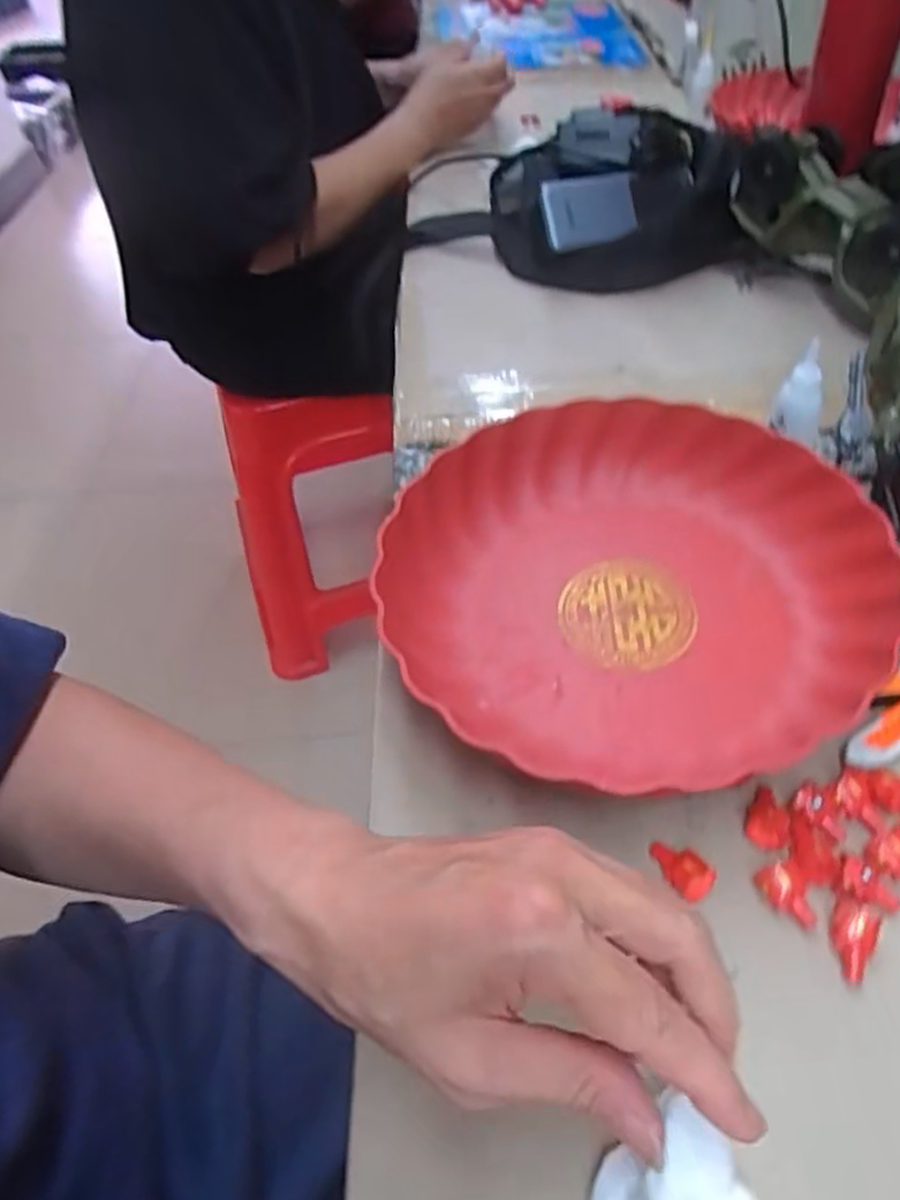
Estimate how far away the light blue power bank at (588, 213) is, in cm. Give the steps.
Opposite edges: (542, 217), (634, 204)
Real span ≈ 7.4 cm
Span in pixels = √((634 - 542)² + (217 - 204)²) = 93 px
Focal length ≈ 780 px
Depth = focal length · real span / span in pixels = 780 · 7.4 / 93 = 62.1 cm
